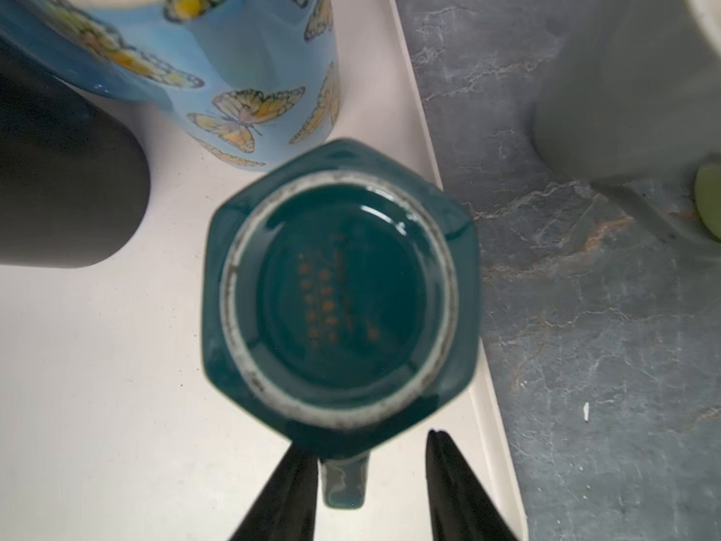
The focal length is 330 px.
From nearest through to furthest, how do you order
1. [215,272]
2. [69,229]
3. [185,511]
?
[215,272], [69,229], [185,511]

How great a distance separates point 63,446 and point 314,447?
18.5 centimetres

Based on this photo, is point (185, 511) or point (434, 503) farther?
point (185, 511)

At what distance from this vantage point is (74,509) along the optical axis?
0.174 m

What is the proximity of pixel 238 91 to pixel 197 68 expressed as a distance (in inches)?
0.60

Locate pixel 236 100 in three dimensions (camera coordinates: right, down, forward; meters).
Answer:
(-0.042, -0.054, 0.111)

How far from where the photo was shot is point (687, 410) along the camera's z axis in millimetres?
175

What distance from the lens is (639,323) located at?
0.177 meters

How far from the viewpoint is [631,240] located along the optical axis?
179 millimetres

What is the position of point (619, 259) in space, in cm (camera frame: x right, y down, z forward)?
(14.5, -0.6, 17.8)

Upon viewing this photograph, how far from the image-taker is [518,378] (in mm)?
176

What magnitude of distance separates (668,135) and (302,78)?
129 mm

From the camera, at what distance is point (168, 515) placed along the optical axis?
17.3cm

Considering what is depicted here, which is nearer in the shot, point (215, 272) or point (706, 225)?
point (215, 272)

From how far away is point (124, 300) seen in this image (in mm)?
178

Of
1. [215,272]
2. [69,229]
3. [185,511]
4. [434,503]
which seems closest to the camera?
[215,272]

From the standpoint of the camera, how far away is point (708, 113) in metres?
0.092

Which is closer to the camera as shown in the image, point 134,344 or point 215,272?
point 215,272

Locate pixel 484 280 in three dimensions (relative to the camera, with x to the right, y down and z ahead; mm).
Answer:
(68, 5, 178)

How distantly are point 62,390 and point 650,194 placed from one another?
0.333 metres

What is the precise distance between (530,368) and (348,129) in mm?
157

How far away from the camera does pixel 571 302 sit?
17.8 centimetres

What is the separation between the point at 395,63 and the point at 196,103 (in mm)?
116
